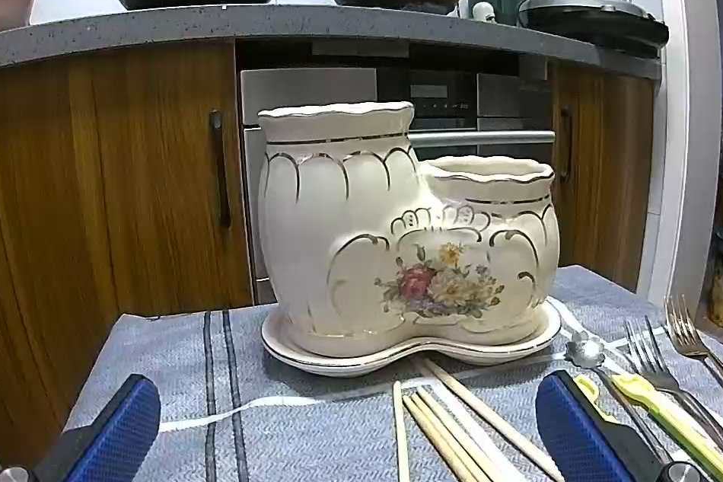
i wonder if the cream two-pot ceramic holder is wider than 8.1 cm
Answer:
Yes.
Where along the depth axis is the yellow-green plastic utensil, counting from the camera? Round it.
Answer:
18 cm.
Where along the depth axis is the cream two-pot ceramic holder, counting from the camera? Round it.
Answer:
23 cm.
